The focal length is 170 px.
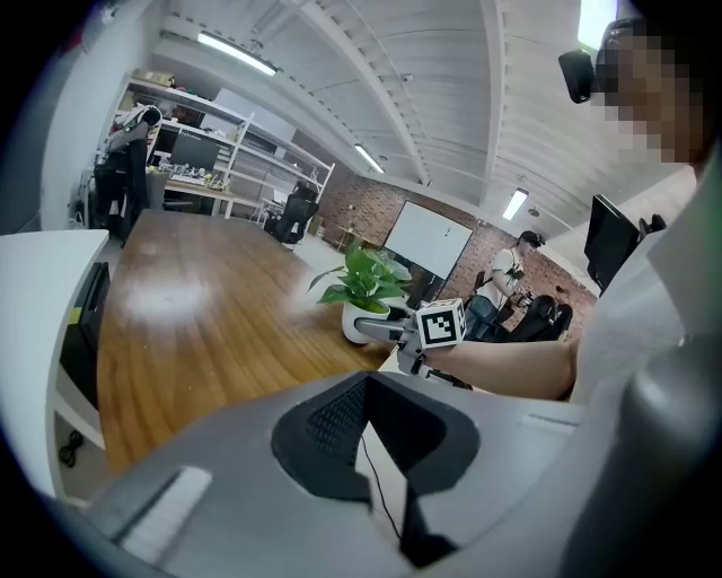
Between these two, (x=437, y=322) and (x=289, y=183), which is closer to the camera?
(x=437, y=322)

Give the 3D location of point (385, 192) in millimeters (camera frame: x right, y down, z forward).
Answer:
(563, -2777, 4426)

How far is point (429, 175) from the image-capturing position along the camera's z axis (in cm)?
360.5

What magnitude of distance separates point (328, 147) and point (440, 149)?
259.8 cm

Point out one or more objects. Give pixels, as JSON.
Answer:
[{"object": "plant", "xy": [363, 282]}]

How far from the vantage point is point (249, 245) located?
59.0 centimetres

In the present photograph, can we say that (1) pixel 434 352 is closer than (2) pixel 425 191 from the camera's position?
Yes

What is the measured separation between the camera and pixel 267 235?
0.811 meters

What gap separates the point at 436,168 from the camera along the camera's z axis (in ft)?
10.331

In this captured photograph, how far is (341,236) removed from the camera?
201.80 inches

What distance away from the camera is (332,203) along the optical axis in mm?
5237

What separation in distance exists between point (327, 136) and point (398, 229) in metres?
2.940

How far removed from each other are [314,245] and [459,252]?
11.249 ft

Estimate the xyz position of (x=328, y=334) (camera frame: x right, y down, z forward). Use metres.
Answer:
(-0.081, 0.097, 0.369)

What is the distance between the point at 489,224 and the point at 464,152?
1806 mm

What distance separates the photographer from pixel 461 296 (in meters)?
3.681

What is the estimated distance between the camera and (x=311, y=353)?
0.970 feet
